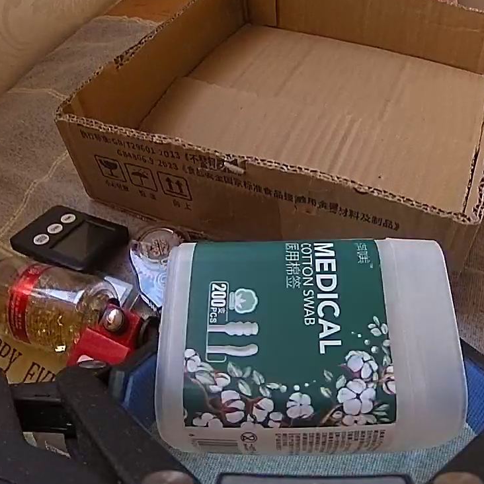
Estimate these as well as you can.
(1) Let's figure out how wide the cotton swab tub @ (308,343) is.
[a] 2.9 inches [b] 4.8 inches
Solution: [a] 2.9 inches
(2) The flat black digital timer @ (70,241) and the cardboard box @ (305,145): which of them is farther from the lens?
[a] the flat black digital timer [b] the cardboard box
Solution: [b] the cardboard box
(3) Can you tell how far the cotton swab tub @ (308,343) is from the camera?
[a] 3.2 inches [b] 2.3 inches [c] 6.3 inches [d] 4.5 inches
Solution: [d] 4.5 inches
